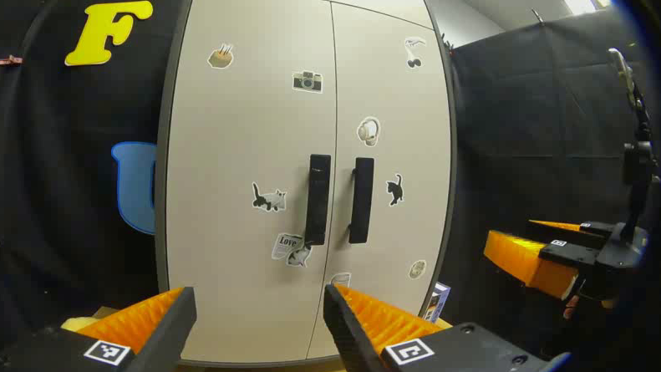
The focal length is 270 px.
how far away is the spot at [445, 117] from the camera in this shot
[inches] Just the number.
19
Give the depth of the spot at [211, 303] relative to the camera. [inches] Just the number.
15
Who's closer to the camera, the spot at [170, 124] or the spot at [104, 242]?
spot at [170, 124]
